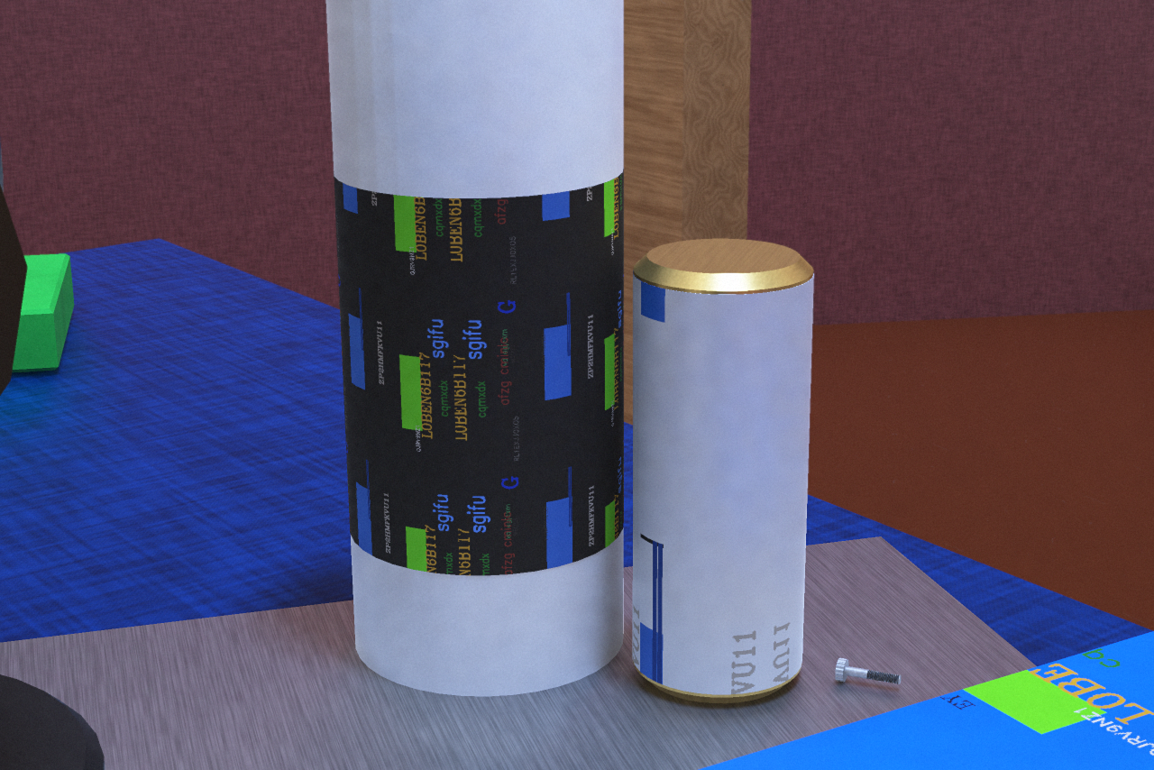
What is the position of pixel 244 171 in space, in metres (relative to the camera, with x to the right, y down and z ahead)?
(-0.536, -0.344, 3.076)

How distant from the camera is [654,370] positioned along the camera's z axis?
553 mm

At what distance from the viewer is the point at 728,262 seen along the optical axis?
551 millimetres

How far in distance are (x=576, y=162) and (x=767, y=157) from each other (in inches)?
105.69

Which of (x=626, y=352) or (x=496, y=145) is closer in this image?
(x=496, y=145)

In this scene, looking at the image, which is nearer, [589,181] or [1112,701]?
[1112,701]

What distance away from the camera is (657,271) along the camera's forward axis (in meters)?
0.55

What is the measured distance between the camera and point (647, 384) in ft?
1.83

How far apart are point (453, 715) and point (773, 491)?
11.7cm

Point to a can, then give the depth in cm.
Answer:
(720, 466), 55.1 cm

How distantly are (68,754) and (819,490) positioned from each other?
2.08 metres

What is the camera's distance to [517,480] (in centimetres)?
56.4

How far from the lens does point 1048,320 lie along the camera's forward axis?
3.31 m

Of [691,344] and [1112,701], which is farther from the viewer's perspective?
[691,344]

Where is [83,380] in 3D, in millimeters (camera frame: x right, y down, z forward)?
(-237, -2, 914)

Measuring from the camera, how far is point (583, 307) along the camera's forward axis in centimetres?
56.1

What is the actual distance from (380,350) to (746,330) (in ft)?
0.36

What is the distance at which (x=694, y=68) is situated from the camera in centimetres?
196.2
